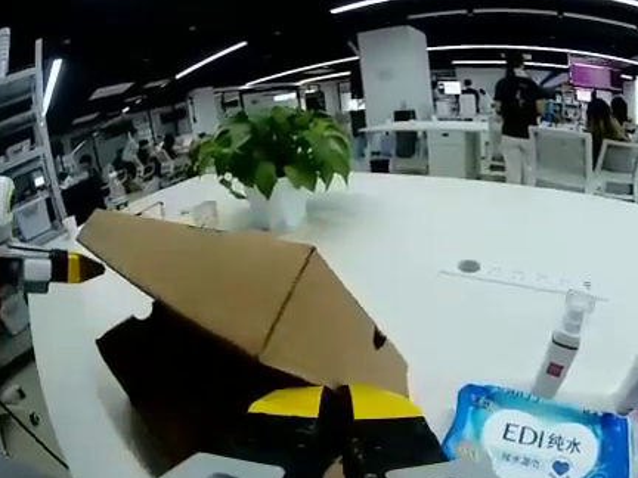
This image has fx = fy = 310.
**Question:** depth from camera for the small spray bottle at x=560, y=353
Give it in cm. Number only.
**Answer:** 19.4

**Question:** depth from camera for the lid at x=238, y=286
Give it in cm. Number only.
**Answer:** 10.1

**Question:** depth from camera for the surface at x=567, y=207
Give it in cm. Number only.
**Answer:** 64.2

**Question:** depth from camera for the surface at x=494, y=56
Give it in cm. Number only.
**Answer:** 479.6

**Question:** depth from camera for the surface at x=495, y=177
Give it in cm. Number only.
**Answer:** 271.0

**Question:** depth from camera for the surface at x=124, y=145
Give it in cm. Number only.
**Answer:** 516.8

